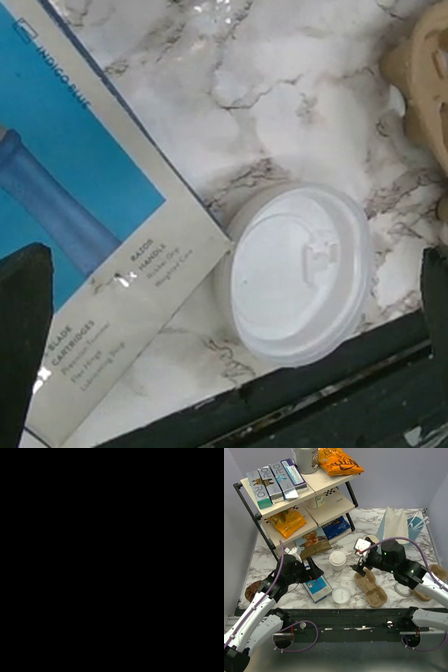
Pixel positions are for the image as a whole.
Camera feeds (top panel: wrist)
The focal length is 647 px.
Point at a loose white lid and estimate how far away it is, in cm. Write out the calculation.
Position in the image: (302, 272)
Edges: (266, 363), (323, 187)
Span in pixels = √((323 - 266)² + (363 - 187)²) = 185 px
Physical span ≈ 9.2 cm
Depth = focal length × physical span / span in pixels = 647 × 9.2 / 185 = 32.2 cm
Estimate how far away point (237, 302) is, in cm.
31.3
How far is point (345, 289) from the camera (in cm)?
34.7
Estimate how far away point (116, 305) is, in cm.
26.3
